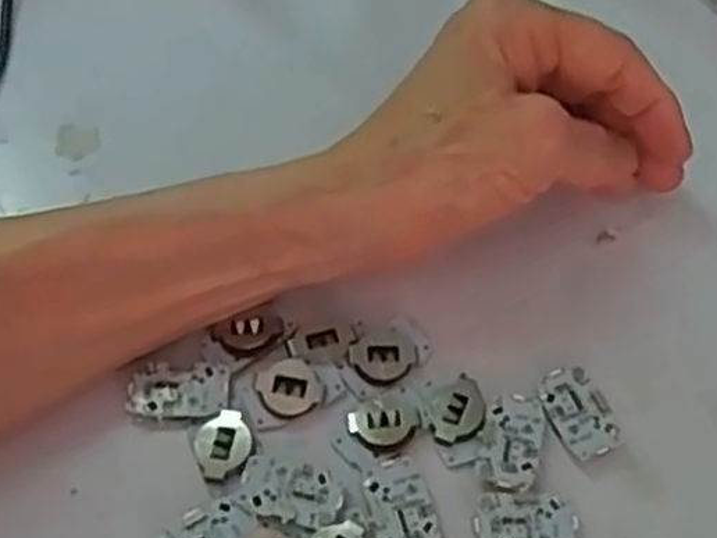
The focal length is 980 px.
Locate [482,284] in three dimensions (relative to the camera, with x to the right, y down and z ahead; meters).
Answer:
(0.041, 0.005, 0.321)

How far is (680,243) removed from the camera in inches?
13.11

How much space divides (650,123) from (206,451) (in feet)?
0.573

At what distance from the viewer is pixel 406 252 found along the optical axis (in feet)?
0.989

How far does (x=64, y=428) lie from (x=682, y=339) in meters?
0.193

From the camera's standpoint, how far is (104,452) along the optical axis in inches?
11.44

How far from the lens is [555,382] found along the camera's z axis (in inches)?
11.76

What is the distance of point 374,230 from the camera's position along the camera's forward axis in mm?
293

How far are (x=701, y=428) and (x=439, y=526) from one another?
0.086 meters

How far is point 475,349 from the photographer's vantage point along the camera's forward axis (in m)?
0.308

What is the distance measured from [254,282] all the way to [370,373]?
0.147 ft

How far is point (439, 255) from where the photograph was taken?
323 mm

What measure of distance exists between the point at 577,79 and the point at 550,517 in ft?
0.448

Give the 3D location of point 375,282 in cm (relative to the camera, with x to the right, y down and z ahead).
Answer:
(0.6, 0.5, 31.9)

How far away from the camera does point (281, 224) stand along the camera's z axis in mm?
288

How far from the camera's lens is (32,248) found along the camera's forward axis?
0.273 metres

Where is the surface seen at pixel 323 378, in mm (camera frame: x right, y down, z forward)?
(-10, 34, 300)
